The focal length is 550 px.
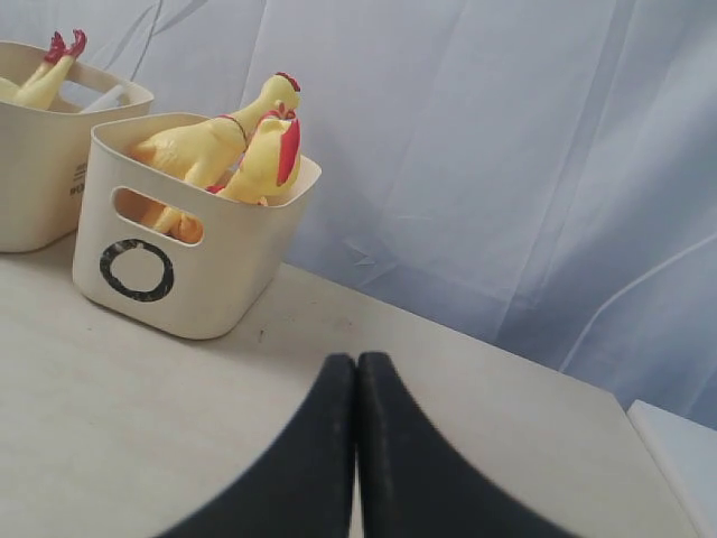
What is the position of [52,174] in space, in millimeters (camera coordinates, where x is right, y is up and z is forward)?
(-272, 63, 498)

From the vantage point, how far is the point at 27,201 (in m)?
0.493

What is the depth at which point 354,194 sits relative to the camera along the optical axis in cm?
81.4

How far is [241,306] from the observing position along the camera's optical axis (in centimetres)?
52.4

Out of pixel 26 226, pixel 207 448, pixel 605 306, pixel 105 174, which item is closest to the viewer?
pixel 207 448

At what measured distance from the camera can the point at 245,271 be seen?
48.8 cm

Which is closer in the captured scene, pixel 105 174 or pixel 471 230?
pixel 105 174

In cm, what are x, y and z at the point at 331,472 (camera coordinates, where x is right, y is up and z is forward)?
(-0.3, -3.0, 7.3)

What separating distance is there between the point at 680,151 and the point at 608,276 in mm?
192

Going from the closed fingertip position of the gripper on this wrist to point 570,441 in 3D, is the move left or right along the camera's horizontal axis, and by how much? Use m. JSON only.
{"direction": "right", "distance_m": 0.226}

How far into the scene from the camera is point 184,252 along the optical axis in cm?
45.4

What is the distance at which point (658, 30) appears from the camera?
0.690 metres

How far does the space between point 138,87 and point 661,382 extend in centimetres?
84.1

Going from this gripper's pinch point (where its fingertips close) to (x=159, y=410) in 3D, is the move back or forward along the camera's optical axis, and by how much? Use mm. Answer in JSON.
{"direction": "forward", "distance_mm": 292}

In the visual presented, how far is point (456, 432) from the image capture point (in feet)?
1.727

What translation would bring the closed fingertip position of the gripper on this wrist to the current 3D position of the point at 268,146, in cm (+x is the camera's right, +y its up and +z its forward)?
(-5.8, 9.7, 24.4)

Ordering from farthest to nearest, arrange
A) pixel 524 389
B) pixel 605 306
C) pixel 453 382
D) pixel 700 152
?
pixel 605 306 → pixel 700 152 → pixel 524 389 → pixel 453 382

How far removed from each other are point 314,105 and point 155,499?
0.561 metres

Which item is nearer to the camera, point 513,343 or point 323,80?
point 323,80

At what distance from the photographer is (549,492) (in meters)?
0.493

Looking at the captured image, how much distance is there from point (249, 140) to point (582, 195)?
460mm

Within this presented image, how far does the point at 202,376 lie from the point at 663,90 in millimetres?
654

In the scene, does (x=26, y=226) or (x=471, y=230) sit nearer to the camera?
(x=26, y=226)

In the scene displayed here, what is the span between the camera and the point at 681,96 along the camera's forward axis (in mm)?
710

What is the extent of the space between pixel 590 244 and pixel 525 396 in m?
0.269

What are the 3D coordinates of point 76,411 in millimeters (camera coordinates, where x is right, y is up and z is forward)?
(-192, -115, 383)

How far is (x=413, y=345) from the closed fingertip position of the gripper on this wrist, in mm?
545
